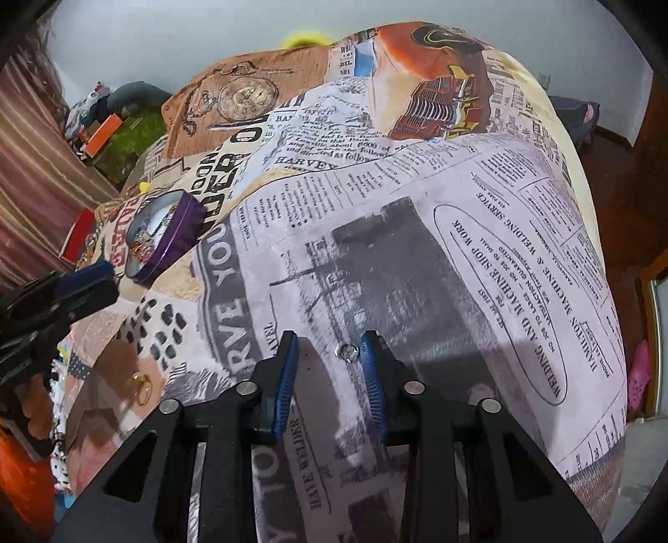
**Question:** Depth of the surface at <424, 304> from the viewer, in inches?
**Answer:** I'd say 4.8 in.

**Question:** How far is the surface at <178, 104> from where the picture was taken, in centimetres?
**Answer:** The camera is 42.6 cm from the surface at <178, 104>.

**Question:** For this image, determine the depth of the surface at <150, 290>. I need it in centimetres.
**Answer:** I'd say 16.4 cm.

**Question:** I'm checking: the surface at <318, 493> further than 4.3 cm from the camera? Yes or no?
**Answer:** yes

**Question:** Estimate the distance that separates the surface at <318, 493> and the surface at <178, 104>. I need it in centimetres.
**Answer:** roughly 68.8 cm

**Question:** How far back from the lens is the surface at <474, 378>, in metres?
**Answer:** Its depth is about 0.095 m.

